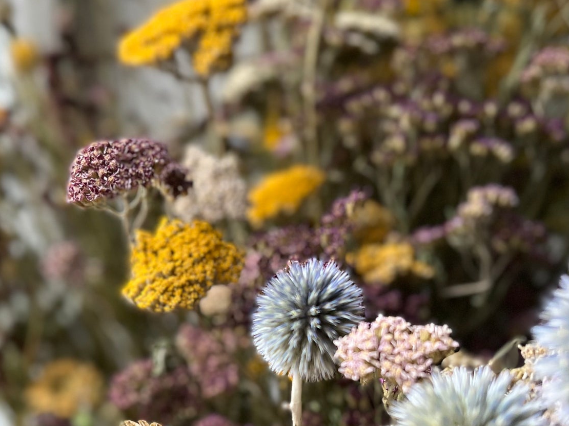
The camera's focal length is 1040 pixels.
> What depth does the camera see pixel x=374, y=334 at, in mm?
357 mm
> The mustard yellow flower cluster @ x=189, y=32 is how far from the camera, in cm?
49.2 cm
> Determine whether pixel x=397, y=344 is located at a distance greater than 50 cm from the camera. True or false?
false
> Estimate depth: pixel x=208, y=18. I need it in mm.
496 mm
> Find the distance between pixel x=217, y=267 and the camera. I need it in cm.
40.9 cm
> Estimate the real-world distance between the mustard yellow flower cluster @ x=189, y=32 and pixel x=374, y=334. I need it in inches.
8.3 in
